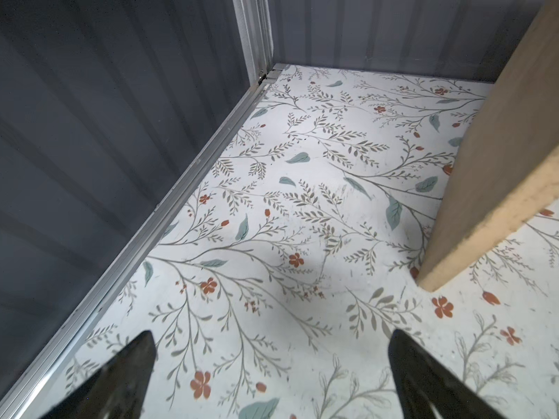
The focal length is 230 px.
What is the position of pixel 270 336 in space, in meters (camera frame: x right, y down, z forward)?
(-0.008, 0.103, 0.203)

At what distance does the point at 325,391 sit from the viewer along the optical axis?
179 millimetres

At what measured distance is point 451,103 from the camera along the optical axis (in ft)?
1.10

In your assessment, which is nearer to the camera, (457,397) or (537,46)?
(457,397)

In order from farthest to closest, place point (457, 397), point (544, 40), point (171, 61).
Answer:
point (171, 61) > point (544, 40) > point (457, 397)

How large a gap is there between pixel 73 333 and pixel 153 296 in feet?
0.32

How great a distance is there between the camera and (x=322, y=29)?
0.42 meters

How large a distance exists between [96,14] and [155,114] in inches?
4.22

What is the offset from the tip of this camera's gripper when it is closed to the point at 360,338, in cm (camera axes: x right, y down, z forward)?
(7.0, 4.8, 10.1)

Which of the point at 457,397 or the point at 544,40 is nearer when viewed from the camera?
the point at 457,397

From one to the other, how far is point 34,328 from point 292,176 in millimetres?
333

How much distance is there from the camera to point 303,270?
23.0 centimetres

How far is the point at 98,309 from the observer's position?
0.797ft

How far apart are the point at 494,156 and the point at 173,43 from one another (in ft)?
1.20

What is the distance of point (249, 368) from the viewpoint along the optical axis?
0.19 m

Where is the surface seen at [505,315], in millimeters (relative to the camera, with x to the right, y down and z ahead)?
(179, 79, 194)

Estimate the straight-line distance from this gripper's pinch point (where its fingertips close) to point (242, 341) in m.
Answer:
0.13

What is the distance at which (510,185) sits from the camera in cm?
11.7

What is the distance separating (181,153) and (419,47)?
1.358 ft

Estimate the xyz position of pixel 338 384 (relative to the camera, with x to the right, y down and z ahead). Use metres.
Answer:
(0.044, 0.124, 0.180)

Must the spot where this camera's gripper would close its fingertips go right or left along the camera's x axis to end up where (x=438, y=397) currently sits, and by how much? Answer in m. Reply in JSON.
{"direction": "right", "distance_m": 0.050}

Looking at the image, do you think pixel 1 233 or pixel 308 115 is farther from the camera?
pixel 308 115

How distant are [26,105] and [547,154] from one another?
1.143 feet

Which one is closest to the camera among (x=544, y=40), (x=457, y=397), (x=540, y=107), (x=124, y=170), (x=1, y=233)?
(x=457, y=397)

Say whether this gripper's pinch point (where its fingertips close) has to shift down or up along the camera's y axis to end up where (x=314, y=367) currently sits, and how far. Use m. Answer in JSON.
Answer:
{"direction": "down", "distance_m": 0.066}

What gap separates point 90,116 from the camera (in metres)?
0.24

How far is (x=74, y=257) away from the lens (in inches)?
10.52
